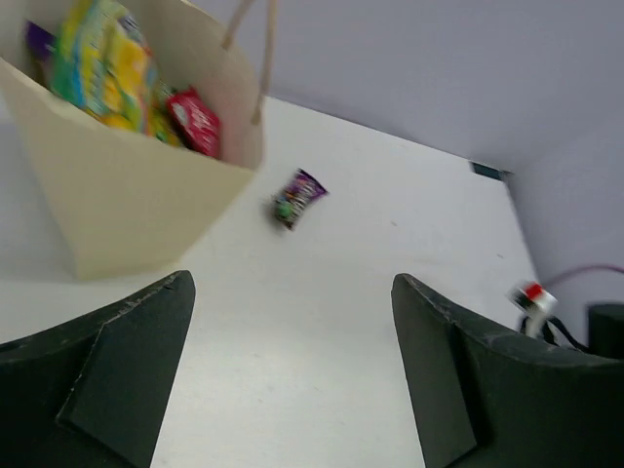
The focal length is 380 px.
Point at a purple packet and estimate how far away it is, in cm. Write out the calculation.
Pixel: (304, 189)
Edges: (285, 188), (305, 208)
Apparent size = sqrt((305 - 285)^2 + (208 - 188)^2) = 28 px
Real size: about 4.7 cm
Distance from the camera = focal length * real size / apparent size = 380 * 4.7 / 28 = 63.8 cm
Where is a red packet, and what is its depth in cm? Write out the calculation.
Pixel: (200, 126)
Edges: (179, 92), (219, 156)
Apparent size = sqrt((219 - 179)^2 + (156 - 92)^2) = 75 px
Real size: about 6.8 cm
Distance from the camera = focal length * real size / apparent size = 380 * 6.8 / 75 = 34.5 cm
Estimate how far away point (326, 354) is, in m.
0.544
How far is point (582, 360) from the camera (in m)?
0.062
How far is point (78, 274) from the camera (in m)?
0.430
